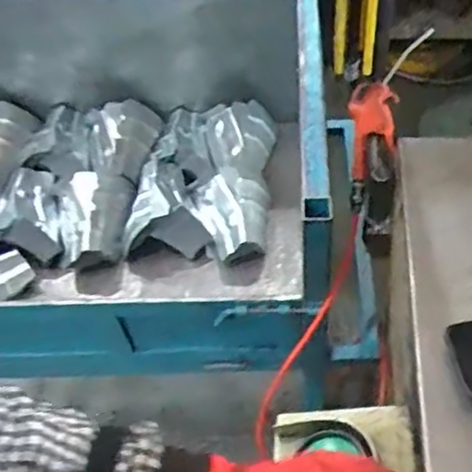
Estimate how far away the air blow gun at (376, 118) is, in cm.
86.6
